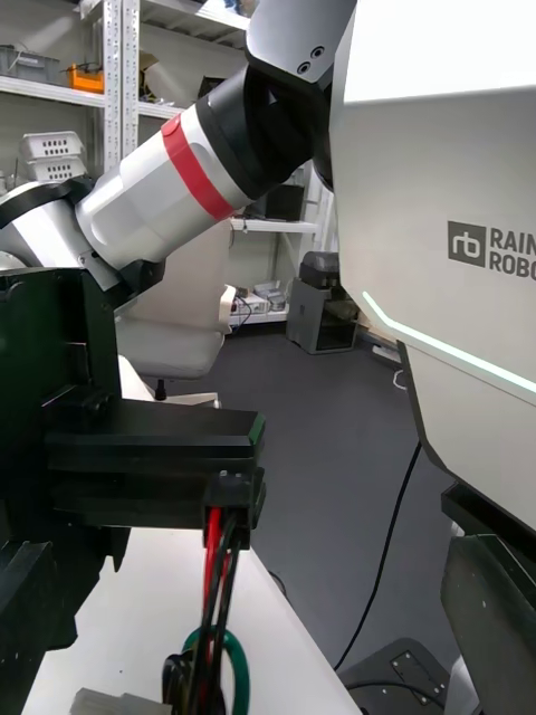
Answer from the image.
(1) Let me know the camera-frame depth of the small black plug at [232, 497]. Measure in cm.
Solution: approx. 10.8 cm
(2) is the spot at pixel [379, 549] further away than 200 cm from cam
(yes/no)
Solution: no
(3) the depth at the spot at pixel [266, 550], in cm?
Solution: approx. 159.1 cm
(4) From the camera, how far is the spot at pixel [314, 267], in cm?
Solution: approx. 314.6 cm
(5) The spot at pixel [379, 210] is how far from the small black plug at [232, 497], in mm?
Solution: approx. 153 mm
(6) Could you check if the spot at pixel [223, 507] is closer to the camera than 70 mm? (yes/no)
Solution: no
